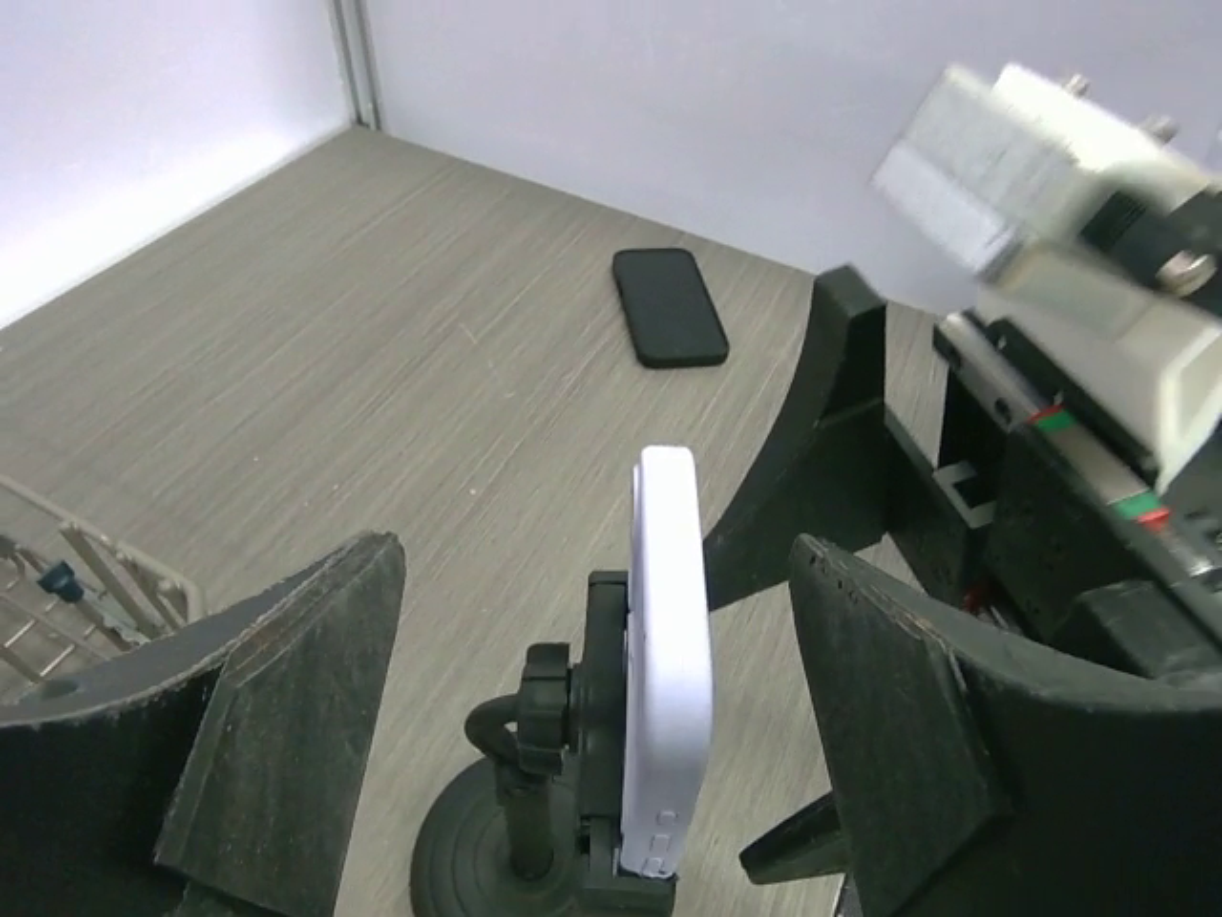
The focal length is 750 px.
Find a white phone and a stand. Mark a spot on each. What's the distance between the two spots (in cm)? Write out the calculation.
White phone: at (669, 740), depth ≈ 12.4 cm
Stand: at (493, 864), depth ≈ 34.7 cm
Gap in the image plane ≈ 15.6 cm
Depth gap = 34.7 − 12.4 = 22.3 cm
Straight-line distance = √(gap in the image plane² + depth gap²) = √(15.6² + 22.3²) = 27.2 cm
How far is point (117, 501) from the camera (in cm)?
47.9
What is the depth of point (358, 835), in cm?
35.8
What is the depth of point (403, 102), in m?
0.834
